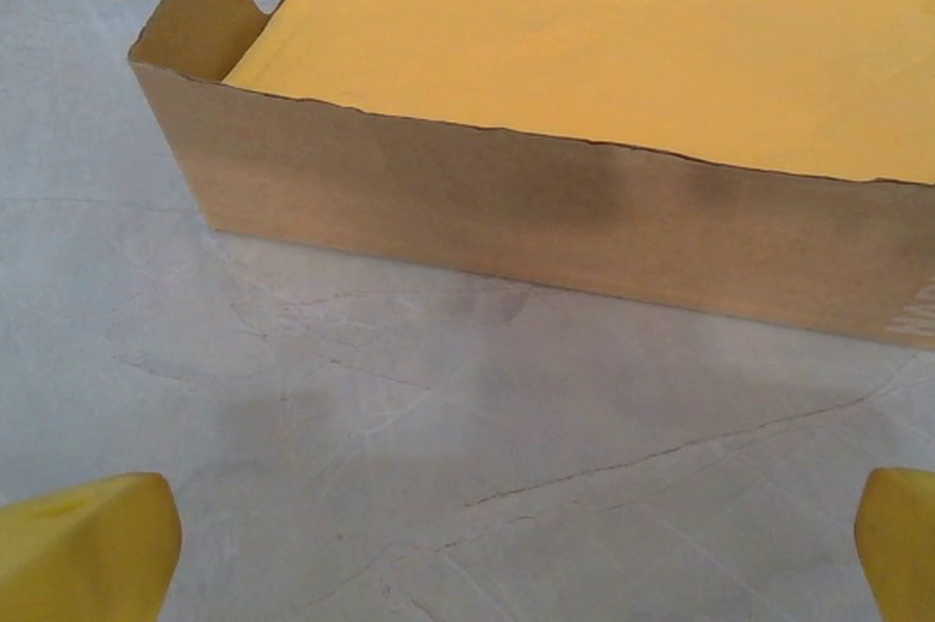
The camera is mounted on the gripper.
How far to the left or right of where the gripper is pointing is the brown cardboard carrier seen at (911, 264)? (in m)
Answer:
0.087 meters right
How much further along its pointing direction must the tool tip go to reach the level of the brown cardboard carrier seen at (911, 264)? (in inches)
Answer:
About 2.5 inches
